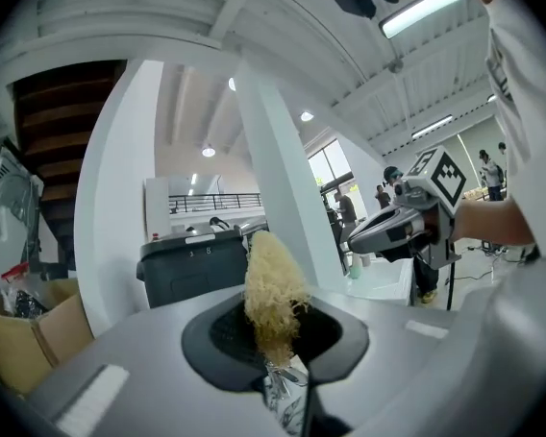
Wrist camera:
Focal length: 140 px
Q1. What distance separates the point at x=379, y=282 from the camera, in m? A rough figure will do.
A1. 0.8 m.

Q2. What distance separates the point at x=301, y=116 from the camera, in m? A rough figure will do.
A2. 3.8 m.

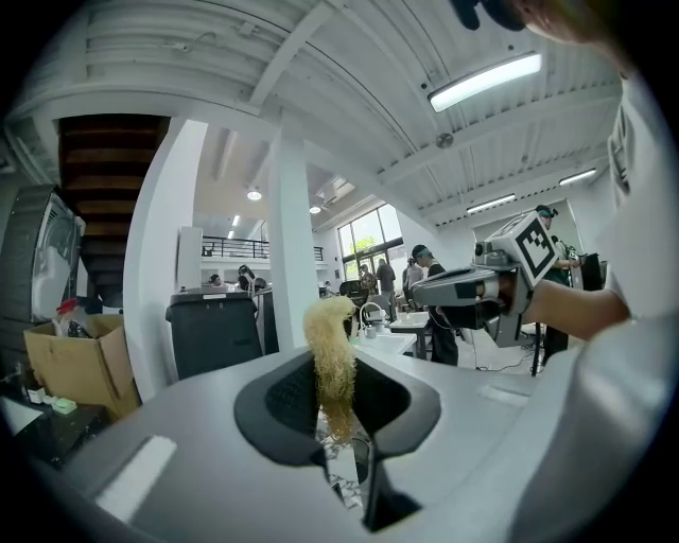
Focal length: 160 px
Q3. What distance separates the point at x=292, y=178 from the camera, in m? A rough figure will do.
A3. 1.0 m.

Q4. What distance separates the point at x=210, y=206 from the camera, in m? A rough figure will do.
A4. 3.8 m.

